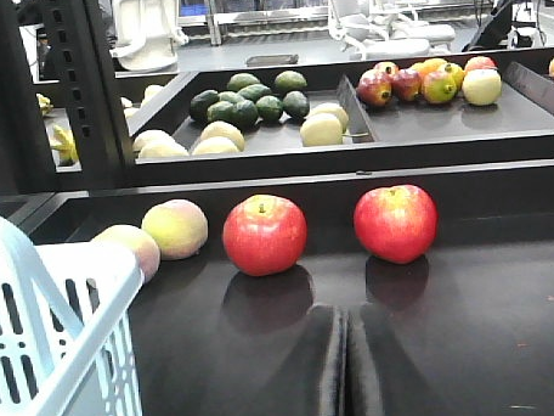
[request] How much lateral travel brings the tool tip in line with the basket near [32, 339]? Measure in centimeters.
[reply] left: 16.3
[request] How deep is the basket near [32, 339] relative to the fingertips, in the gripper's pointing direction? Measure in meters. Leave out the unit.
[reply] 0.173
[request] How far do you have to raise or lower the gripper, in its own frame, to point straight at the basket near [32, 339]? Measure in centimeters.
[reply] down: 11.3
